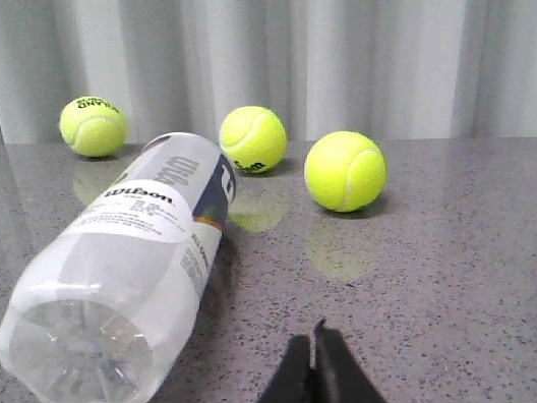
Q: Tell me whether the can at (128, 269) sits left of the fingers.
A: Yes.
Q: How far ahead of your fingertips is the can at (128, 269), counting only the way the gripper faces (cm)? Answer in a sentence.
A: The remaining forward travel before the fingers are even with the can at (128, 269) is 9.2 centimeters.
